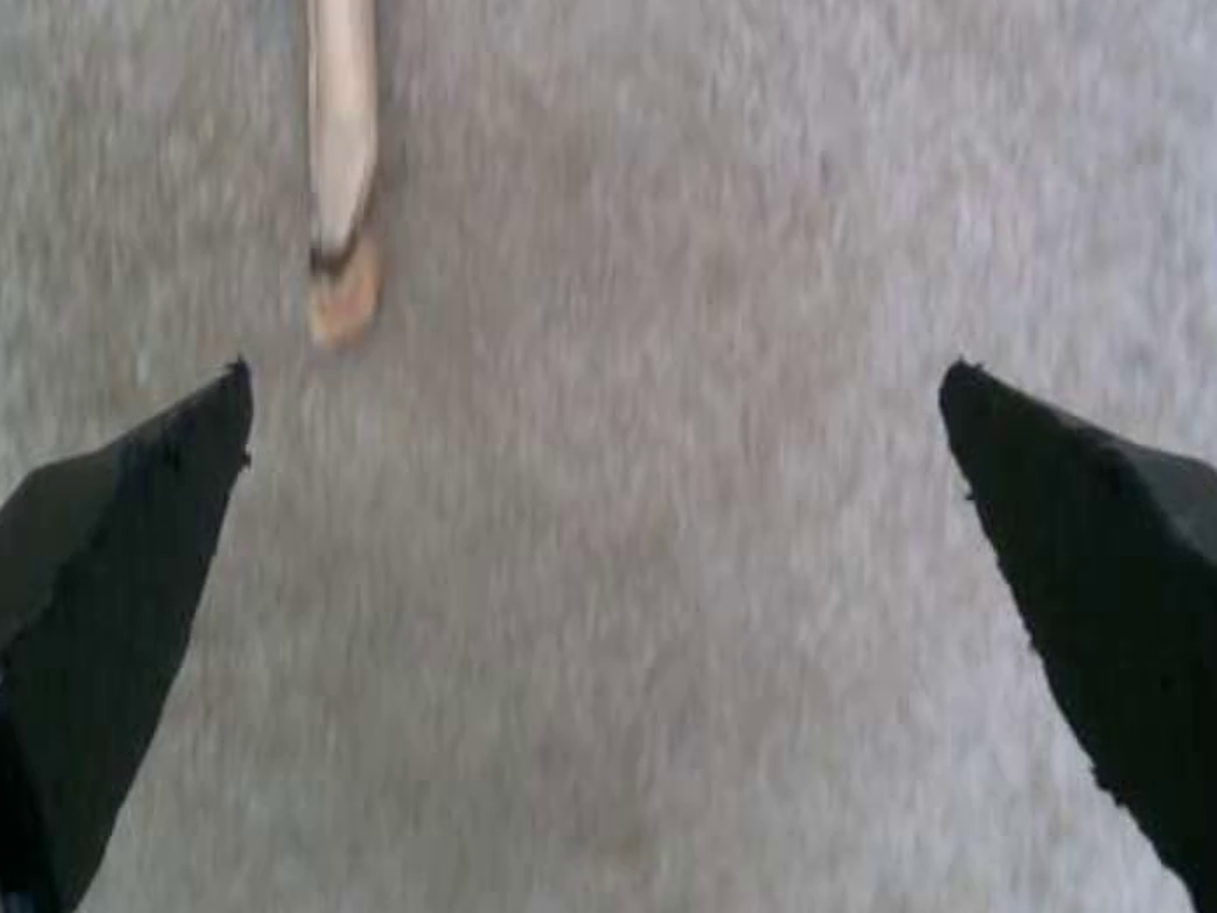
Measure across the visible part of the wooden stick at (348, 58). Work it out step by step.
True span ≈ 1.7 cm
Edge pixels: (308, 59), (376, 58)
Apparent span = √((376 − 308)² + (59 − 58)²) = 68 px
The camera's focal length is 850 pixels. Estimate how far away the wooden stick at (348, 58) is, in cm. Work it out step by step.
Distance = focal length × true span ÷ apparent span = 850 × 1.7 ÷ 68 = 21.2 cm
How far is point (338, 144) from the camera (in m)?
0.221
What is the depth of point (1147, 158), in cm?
23.4
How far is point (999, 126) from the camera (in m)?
0.232
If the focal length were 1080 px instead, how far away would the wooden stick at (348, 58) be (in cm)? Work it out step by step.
Distance = focal length × true span ÷ apparent span = 1080 × 1.7 ÷ 68 = 27.0 cm
